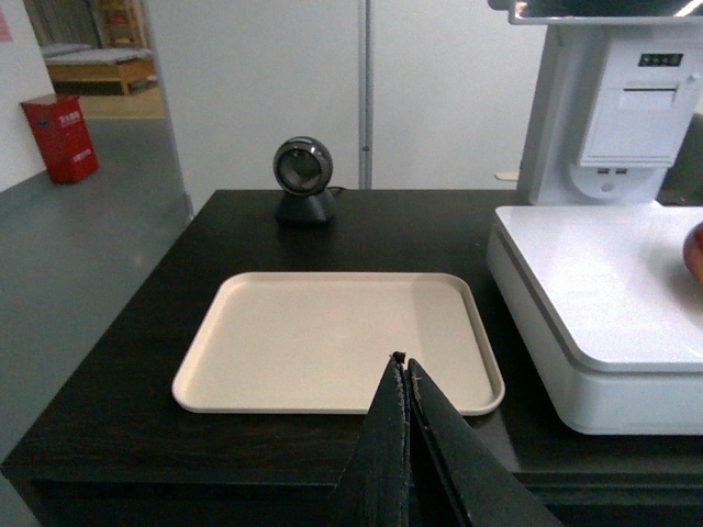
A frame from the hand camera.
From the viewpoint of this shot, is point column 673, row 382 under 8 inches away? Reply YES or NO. NO
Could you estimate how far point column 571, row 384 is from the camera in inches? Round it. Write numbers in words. thirteen inches
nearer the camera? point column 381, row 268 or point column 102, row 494 point column 102, row 494
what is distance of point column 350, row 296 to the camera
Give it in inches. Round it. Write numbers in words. twenty-one inches
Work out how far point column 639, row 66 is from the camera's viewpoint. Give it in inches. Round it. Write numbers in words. twenty inches
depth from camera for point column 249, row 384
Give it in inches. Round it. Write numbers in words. sixteen inches
